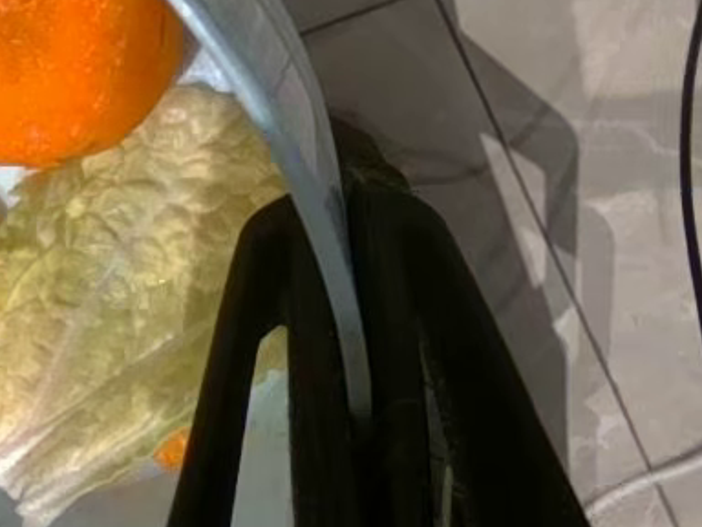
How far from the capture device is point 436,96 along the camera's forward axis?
0.711 meters

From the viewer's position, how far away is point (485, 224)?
766 millimetres

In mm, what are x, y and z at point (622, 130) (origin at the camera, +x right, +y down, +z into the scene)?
(160, -79, 714)

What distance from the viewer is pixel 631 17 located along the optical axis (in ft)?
2.189

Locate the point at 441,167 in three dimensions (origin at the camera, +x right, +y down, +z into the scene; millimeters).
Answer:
(55, -60, 742)

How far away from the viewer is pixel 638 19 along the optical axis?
66.8 cm

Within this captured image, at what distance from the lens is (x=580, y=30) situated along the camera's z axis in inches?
26.57

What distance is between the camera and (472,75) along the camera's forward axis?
699mm

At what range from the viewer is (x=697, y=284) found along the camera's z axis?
2.571ft

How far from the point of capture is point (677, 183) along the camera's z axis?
735 mm

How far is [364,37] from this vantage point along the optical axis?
0.690 metres
